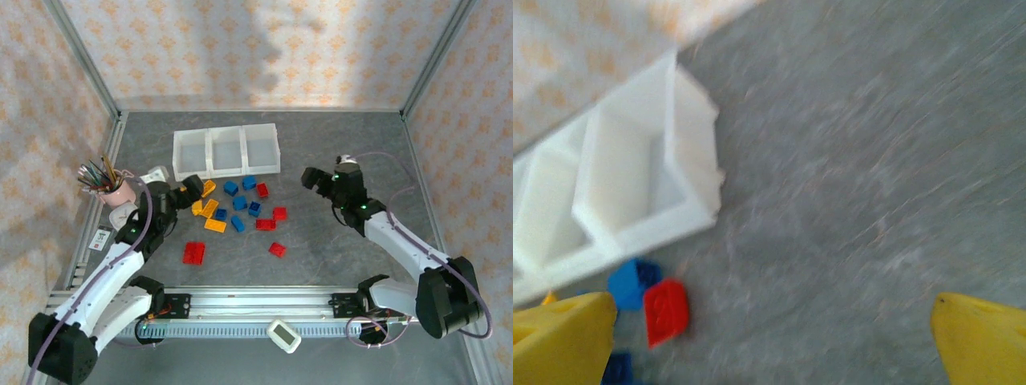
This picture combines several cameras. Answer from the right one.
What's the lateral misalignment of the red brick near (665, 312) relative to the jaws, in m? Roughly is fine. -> left by 0.09 m
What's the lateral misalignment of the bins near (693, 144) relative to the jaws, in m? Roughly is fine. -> left by 0.08 m
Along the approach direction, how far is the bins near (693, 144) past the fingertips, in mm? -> ~220 mm
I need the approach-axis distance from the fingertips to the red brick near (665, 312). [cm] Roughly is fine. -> ~13 cm
